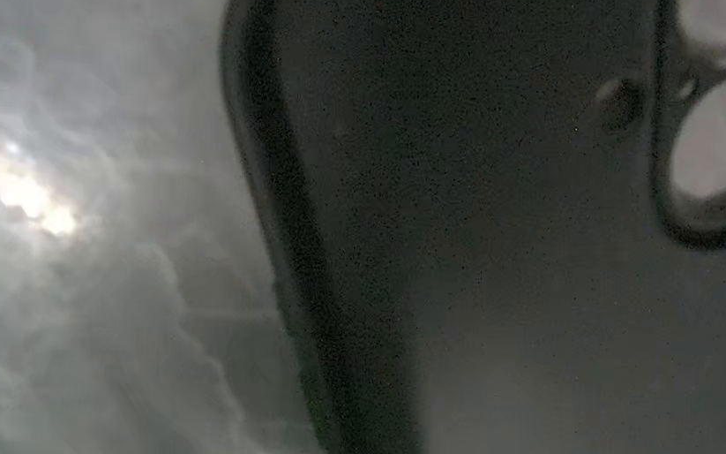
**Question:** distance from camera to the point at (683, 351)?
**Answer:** The camera depth at the point at (683, 351) is 8.7 cm.

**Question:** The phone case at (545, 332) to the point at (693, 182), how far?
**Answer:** The straight-line distance between the phone case at (545, 332) and the point at (693, 182) is 2.6 cm.

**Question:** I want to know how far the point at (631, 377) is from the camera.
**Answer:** The camera depth at the point at (631, 377) is 8.7 cm.

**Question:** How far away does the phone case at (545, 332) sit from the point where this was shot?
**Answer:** The camera depth at the phone case at (545, 332) is 8.1 cm.

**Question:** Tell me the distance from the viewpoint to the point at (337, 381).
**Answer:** Seen from the camera, the point at (337, 381) lies at a depth of 7.8 cm.

